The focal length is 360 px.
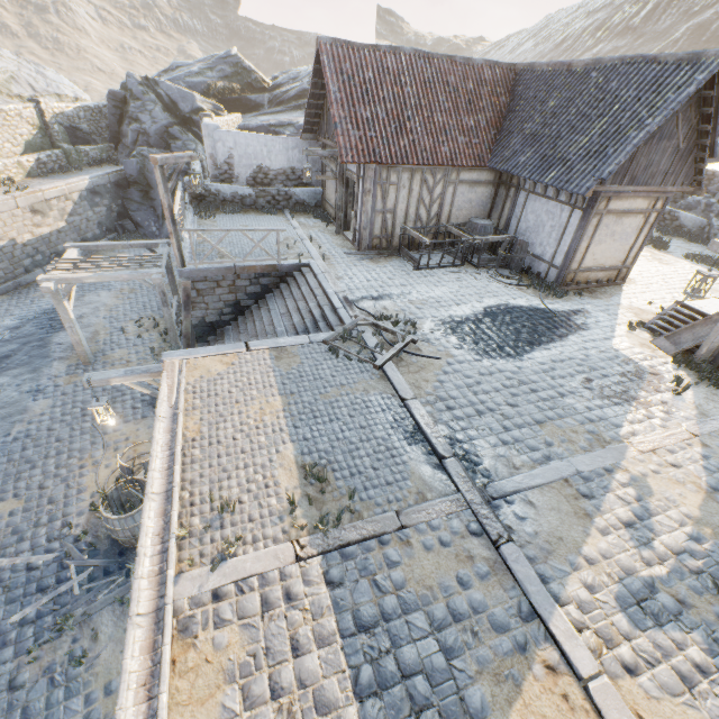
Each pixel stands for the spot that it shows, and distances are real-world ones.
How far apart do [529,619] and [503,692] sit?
804 millimetres

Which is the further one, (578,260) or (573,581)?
(578,260)

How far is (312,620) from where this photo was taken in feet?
12.9

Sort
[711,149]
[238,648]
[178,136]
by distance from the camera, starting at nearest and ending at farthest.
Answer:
1. [238,648]
2. [711,149]
3. [178,136]

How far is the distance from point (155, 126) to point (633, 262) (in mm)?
25072

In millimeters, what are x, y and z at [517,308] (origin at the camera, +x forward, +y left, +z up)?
(10453, -4590, 1486)

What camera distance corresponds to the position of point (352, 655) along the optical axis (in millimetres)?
3699

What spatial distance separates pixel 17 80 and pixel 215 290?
27.1m

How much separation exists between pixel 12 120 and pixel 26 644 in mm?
23686

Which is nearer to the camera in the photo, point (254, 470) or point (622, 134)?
point (254, 470)

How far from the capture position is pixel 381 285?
36.1 feet

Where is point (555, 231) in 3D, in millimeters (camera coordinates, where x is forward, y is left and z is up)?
(11461, -6250, 4065)

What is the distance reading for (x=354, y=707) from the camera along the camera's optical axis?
339cm

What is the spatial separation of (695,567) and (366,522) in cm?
433

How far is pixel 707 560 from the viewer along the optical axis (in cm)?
479

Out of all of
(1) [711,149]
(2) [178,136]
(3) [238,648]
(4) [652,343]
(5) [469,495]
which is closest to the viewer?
(3) [238,648]

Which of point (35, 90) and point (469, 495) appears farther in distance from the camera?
point (35, 90)

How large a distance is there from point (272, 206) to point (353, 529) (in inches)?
618

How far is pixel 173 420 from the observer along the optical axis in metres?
6.02

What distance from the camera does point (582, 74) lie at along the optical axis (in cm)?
1125

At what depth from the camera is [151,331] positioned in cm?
1386

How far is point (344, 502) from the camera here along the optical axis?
16.8 ft

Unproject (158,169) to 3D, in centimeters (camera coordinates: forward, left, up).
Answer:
(928, 518, 492)
